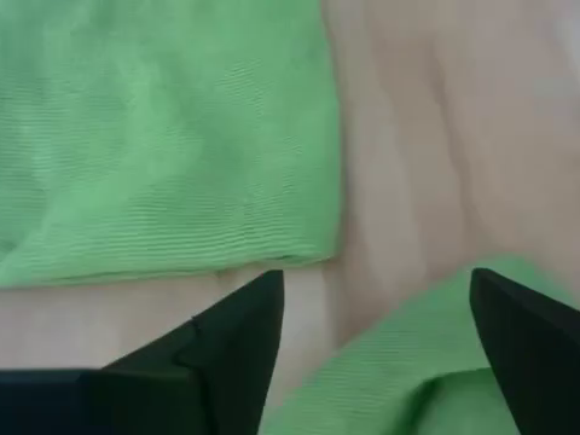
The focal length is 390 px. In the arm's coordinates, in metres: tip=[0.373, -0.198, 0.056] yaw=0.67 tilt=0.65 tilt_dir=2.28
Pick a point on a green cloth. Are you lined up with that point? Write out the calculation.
Green cloth: pixel (149, 150)
Where the gripper would land if lowered straight down: (372, 307)
Offset right in the image ≈ -0.105 m
Offset up in the image ≈ 0.073 m
Image right, in the arm's axes = (cos(yaw), sin(yaw)) = (cos(0.67), sin(0.67)) = (0.784, 0.621)
Image up, in the arm's axes = (-sin(yaw), cos(yaw)) = (-0.621, 0.784)
Move = offset right × image right + offset up × image up = -0.105 × (0.784, 0.621) + 0.073 × (-0.621, 0.784) = (-0.128, -0.008) m
Target = tip + move = (0.373, -0.198) + (-0.128, -0.008) = (0.245, -0.206) m
Length of the move = √((-0.128)² + (-0.008)²) = 0.128 m
Lined up (within 0.02 m)? 0.128 ≥ 0.02, so no
